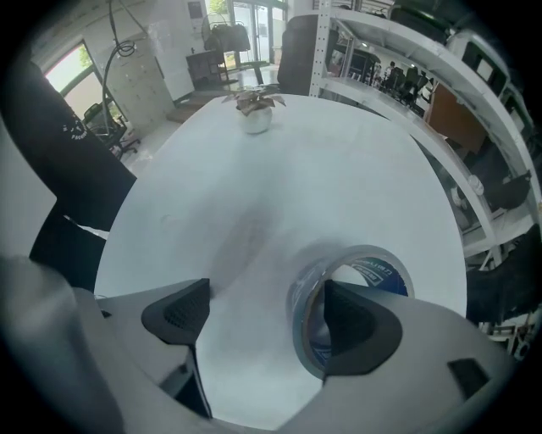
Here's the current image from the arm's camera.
The point at (386, 226) or the point at (296, 117): which one is nearer the camera? The point at (386, 226).
Tell me the distance from the camera to the point at (210, 158). Roughly is fine. 183 millimetres.
Work out how far the point at (228, 152) is from the camera's viewpoint. Roughly is fine. 186 millimetres.
Is the point at (296, 222) nearer to the camera than the point at (175, 140), or the other way round? The point at (296, 222).
I'm wondering how far the point at (175, 140) is from the point at (228, 152). Roughly is fine. 150 millimetres.
Quick one: depth of the point at (230, 110)? Roughly is fine. 251 millimetres.
In the actual world, the point at (230, 110) is how far from the point at (210, 158)? Roughly is fine. 180 millimetres.
